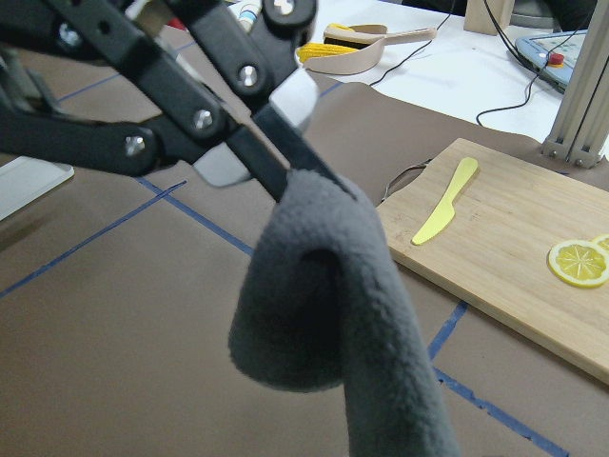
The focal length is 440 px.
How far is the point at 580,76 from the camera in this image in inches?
20.26

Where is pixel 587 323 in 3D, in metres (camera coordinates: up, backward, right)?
(-0.087, -0.396, 0.255)

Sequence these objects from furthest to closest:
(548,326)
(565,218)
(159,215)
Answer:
(159,215), (565,218), (548,326)

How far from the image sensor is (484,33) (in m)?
1.16

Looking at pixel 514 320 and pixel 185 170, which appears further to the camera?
pixel 185 170

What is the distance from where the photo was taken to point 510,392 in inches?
14.62

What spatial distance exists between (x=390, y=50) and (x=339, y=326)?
3.726 feet

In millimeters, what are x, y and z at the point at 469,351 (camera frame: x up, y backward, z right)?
(-114, -401, 149)

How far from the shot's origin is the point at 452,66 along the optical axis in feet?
3.43

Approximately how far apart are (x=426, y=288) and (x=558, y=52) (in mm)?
805

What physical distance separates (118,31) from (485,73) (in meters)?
1.05

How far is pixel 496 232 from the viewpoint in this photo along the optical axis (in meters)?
0.48

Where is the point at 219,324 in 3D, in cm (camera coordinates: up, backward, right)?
(-9.7, -44.1, -8.7)

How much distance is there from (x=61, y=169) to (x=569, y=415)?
0.69m

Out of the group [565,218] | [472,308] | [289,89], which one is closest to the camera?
[289,89]

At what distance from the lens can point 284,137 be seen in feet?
0.41

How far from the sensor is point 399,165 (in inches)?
24.05

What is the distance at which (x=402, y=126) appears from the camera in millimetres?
683

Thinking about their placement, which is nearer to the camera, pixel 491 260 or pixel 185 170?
pixel 491 260

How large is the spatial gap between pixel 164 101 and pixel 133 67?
1.1 cm

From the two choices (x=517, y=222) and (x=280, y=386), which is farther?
(x=517, y=222)

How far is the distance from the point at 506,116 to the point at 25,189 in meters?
0.85

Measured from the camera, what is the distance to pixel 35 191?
62.1cm
